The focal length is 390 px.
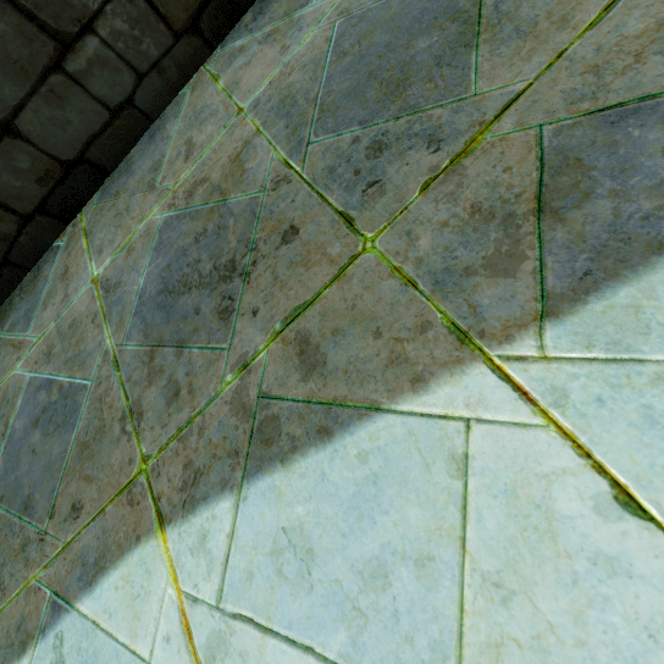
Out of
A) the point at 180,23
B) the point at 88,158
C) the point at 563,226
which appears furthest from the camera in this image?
the point at 88,158

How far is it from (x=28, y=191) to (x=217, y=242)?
4.93ft

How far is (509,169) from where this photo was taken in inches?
43.8

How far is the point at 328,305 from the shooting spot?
129 centimetres

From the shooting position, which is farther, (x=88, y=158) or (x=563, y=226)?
(x=88, y=158)

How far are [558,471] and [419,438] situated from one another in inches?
12.4

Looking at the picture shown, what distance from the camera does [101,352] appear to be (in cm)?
189

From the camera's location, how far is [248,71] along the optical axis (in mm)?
2029

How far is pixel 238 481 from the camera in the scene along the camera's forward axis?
4.14 ft

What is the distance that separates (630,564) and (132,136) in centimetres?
295

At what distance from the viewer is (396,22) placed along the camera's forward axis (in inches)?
61.4

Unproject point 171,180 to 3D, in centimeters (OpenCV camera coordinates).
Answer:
(-85, -81, 207)

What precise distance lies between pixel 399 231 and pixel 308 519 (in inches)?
35.5

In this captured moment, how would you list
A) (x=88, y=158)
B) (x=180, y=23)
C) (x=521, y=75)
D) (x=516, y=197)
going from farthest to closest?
(x=88, y=158), (x=180, y=23), (x=521, y=75), (x=516, y=197)

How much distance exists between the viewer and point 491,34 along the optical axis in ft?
4.25

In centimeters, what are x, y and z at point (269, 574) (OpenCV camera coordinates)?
(-17, 67, 111)

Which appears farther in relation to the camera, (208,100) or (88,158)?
(88,158)

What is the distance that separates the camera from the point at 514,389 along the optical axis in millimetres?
935

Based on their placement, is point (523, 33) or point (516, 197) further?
point (523, 33)

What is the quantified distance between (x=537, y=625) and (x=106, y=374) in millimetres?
1810

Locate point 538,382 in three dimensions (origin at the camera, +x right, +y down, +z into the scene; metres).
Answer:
(0.49, 0.12, 0.91)

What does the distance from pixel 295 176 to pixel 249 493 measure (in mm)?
1191

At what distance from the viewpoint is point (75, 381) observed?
1.93 meters
